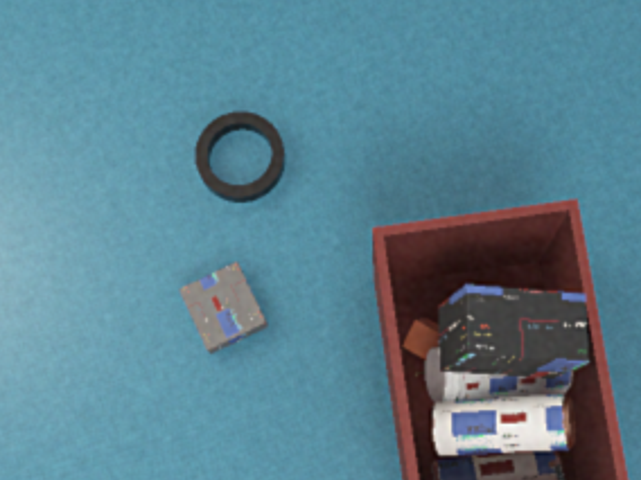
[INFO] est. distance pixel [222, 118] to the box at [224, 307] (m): 0.23
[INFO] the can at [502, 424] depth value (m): 1.12
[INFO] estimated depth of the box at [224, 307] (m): 1.34
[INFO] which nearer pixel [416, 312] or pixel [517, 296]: pixel [517, 296]
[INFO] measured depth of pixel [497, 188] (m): 1.39
